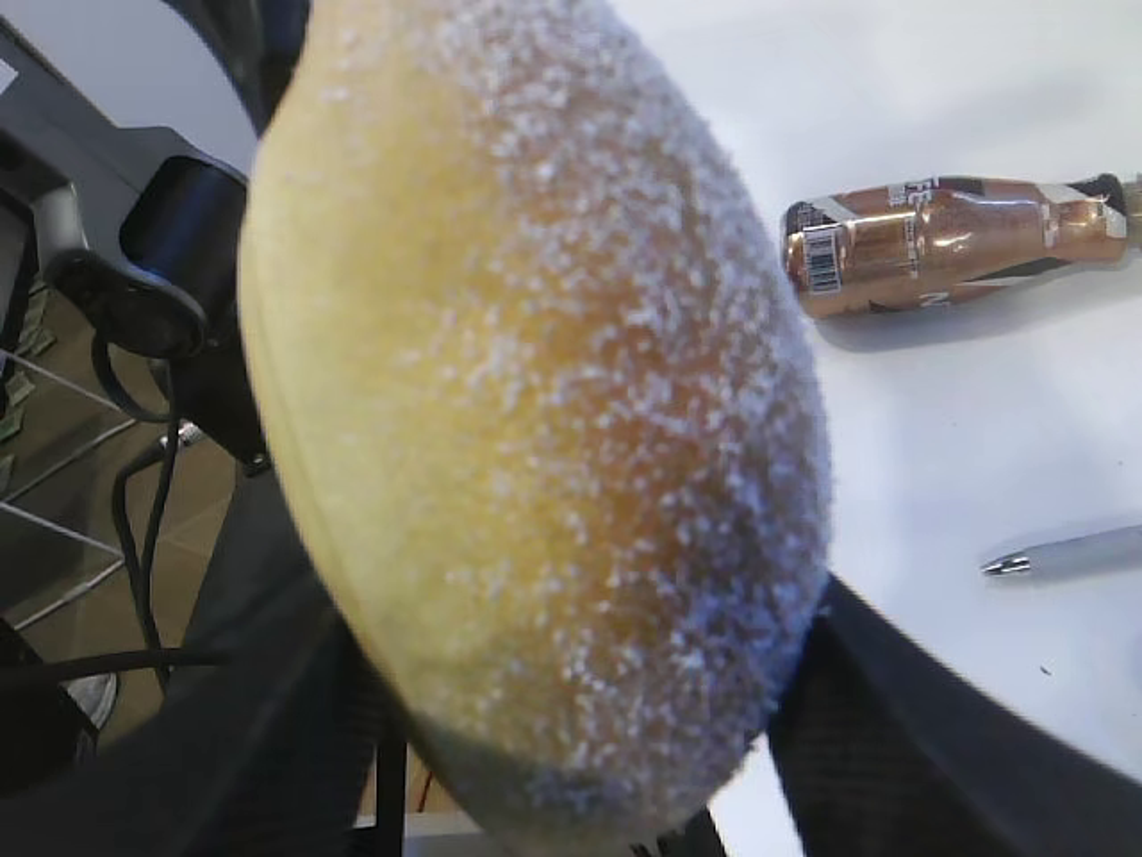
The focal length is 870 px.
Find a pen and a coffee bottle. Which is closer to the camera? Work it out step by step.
Pen: pixel (1071, 556), depth ≈ 32.0 cm
Coffee bottle: pixel (946, 241), depth ≈ 38.1 cm
Depths: 32.0 < 38.1
Answer: pen
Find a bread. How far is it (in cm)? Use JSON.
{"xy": [537, 395], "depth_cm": 7.8}
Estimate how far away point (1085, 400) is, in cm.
36.1
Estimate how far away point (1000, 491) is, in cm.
35.4
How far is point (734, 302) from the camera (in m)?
0.09
